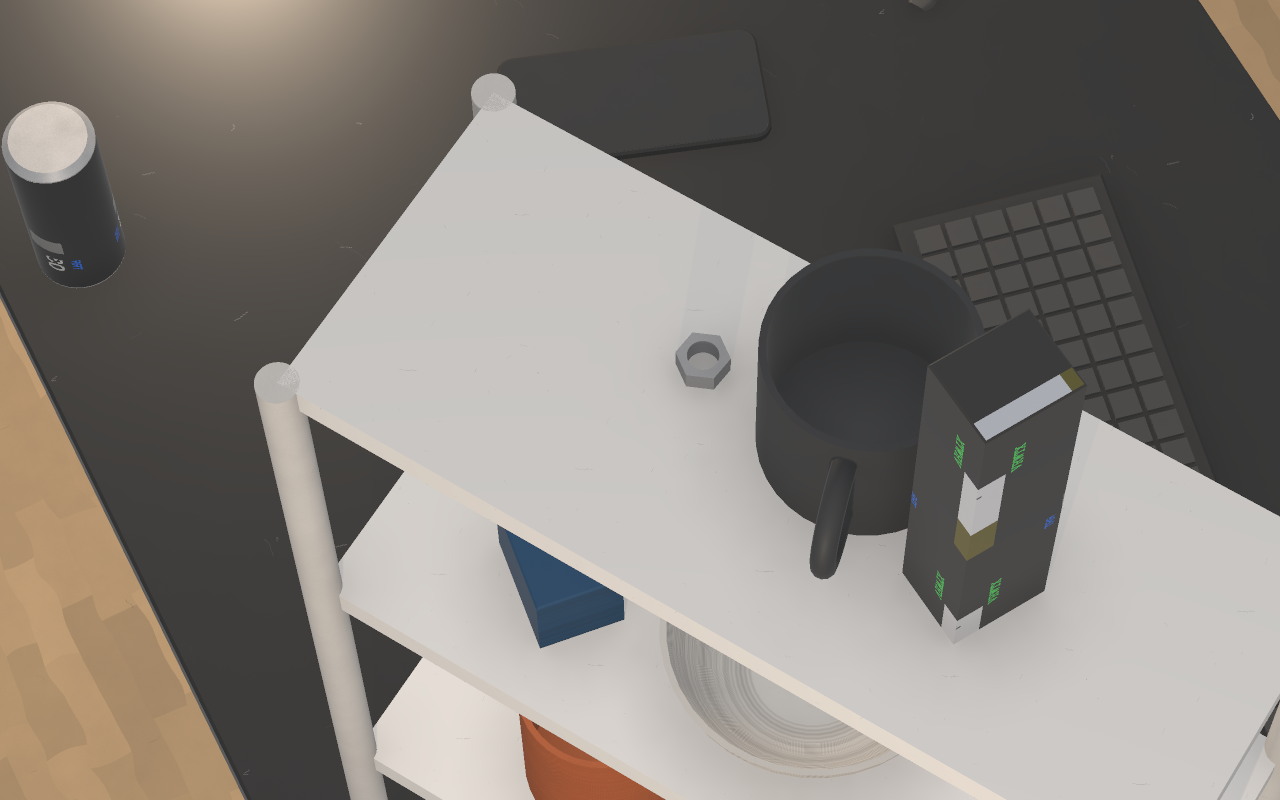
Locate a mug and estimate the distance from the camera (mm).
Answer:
[852, 388], 1496 mm

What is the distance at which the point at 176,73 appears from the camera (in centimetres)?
229.9

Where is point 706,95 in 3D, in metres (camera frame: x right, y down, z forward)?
(0.040, -0.184, 2.278)

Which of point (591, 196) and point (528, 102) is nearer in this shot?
point (591, 196)

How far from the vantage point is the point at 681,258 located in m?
1.528

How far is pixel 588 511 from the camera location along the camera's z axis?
147.8 centimetres

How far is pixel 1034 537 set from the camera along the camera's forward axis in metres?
1.401

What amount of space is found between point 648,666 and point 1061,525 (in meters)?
0.262

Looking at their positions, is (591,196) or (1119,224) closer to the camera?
(591,196)

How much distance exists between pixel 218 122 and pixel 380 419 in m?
0.820

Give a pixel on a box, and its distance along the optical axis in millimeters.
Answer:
[991,474], 1319 millimeters

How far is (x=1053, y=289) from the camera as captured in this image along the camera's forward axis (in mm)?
2206

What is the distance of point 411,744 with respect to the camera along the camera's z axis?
6.134ft

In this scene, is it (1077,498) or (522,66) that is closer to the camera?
(1077,498)

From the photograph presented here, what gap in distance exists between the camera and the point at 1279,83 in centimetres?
302.9

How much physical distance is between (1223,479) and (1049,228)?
183 millimetres

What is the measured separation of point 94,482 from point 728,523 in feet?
2.578

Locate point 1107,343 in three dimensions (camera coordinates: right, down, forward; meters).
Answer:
(0.271, -0.033, 2.190)

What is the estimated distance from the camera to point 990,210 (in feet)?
7.328
